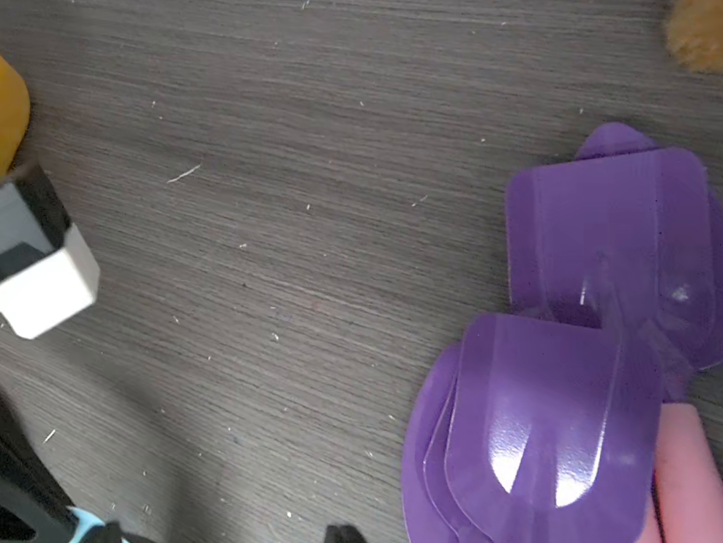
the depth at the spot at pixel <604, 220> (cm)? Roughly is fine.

Somewhere near 24 cm.

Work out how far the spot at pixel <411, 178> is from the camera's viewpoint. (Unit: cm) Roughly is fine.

About 28 cm from the camera.

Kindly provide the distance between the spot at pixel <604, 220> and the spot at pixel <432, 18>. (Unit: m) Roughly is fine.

Roughly 0.14 m in a straight line.

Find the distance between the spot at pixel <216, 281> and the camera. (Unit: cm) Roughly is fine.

Roughly 28 cm from the viewpoint.

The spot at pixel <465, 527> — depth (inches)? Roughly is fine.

About 9 in from the camera.

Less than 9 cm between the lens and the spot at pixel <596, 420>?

no

